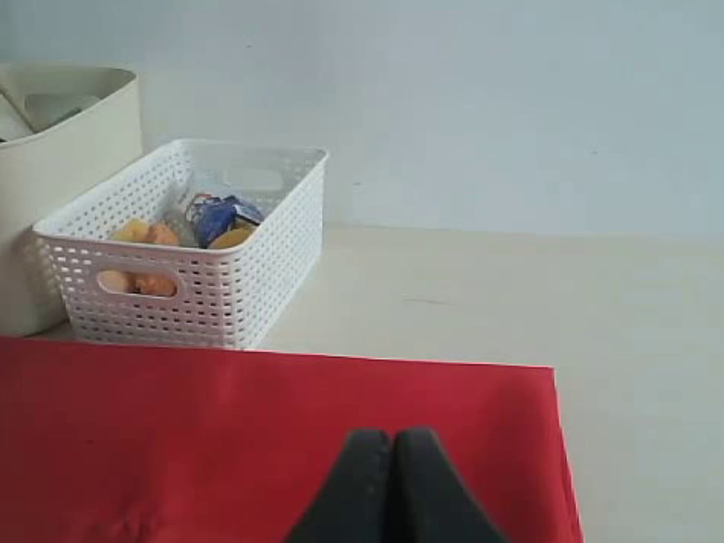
[request] Tell me the distance from the viewpoint to the spot at (391, 35). In centimeters, please. Answer in a sentence.
[reply] The spot at (391, 35) lies at roughly 63 centimetres from the camera.
[request] please estimate depth for the spot at (718, 473)
In centimeters, please. Answer in a sentence.
[reply] The estimated depth of the spot at (718, 473) from the camera is 41 centimetres.
[request] What's the camera-distance offset of the spot at (414, 228) beyond the spot at (666, 519), in centimeters? Answer in a sentence.
[reply] Taking the spot at (666, 519) as the reference, the spot at (414, 228) is farther away by 33 centimetres.
[request] how far away is the spot at (303, 487) from the spot at (388, 326)
In centimeters, please. Answer in a sentence.
[reply] Measured point to point, the spot at (388, 326) and the spot at (303, 487) are 18 centimetres apart.
[request] Tell me the distance from the camera to the spot at (303, 487). In centimeters, please. Answer in a sentence.
[reply] The spot at (303, 487) has a depth from the camera of 39 centimetres.
[request] Need depth of the spot at (206, 283) from the camera. In centimeters, please. Answer in a sentence.
[reply] From the lens, the spot at (206, 283) is about 48 centimetres away.
[request] What's the distance from my viewpoint to the spot at (388, 326), in centimeters? Answer in a sentence.
[reply] As far as I can tell, the spot at (388, 326) is 55 centimetres from the camera.
